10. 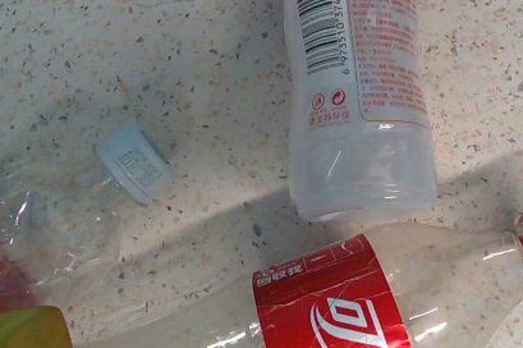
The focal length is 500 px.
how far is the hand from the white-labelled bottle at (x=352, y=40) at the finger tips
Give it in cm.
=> Looks like 11.4 centimetres.
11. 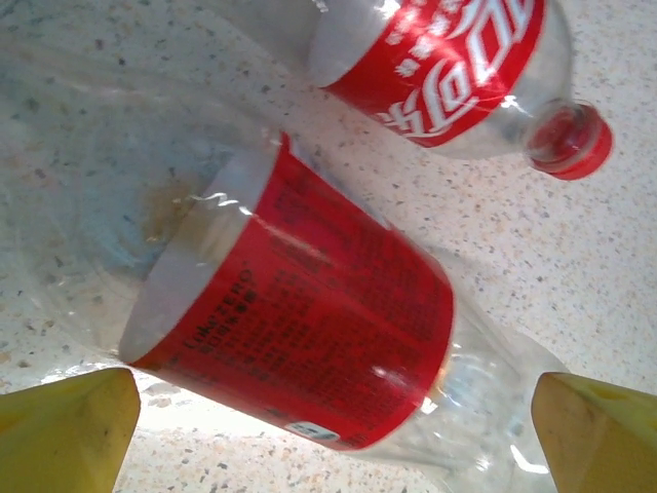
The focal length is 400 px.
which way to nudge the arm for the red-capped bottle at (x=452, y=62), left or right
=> For the red-capped bottle at (x=452, y=62), it's right.
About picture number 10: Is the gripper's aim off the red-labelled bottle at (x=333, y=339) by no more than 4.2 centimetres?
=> No.
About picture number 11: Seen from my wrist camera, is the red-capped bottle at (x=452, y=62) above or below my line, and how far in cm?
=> Approximately 6.8 centimetres up.
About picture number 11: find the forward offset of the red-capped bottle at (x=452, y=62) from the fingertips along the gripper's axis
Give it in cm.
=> 5.2 centimetres forward.
